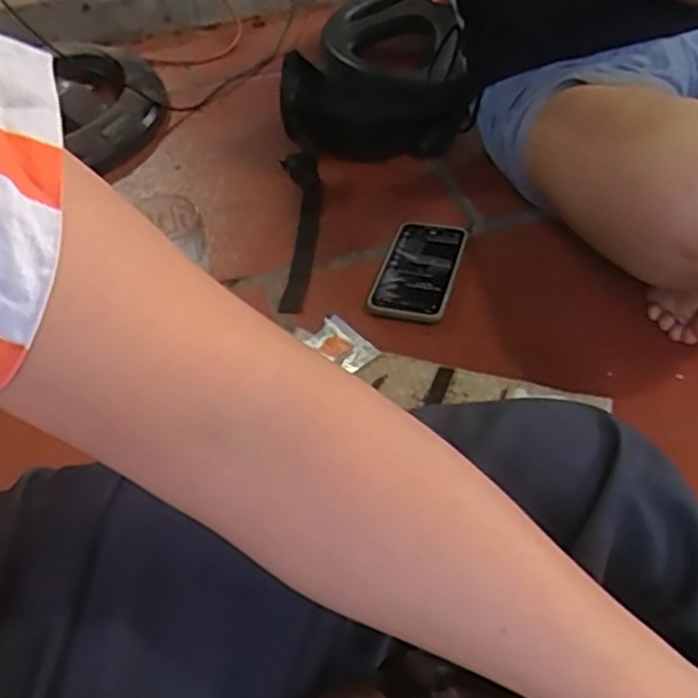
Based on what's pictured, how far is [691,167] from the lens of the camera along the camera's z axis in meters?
0.521

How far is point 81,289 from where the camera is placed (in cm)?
19.8

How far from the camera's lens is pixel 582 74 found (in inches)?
29.58

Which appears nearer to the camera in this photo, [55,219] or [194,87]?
[55,219]

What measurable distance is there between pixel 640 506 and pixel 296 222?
658 mm

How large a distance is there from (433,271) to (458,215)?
0.382 ft

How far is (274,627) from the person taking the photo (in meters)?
0.300

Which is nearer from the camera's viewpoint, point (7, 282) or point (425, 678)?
point (7, 282)

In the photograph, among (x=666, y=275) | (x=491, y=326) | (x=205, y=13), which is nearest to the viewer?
(x=666, y=275)

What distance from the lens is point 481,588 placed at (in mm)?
235

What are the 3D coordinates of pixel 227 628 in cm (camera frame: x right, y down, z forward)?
(-5.0, 11.6, 29.8)

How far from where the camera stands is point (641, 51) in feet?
2.467

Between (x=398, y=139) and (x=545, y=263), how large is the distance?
12.28 inches

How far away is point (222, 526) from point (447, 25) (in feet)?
3.136

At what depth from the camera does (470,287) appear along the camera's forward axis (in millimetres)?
748

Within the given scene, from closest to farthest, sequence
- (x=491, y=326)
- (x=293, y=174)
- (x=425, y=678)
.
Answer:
(x=425, y=678) < (x=491, y=326) < (x=293, y=174)

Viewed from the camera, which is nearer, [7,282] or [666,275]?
[7,282]

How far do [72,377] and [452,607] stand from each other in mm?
140

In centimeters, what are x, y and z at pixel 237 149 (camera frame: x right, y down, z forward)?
(-16.0, -28.6, 102.1)

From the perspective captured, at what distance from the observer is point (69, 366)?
200mm

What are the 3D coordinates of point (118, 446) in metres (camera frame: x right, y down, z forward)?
(-0.072, 0.030, 0.225)

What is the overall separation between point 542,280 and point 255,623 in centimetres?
53.3

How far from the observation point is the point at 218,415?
0.738ft
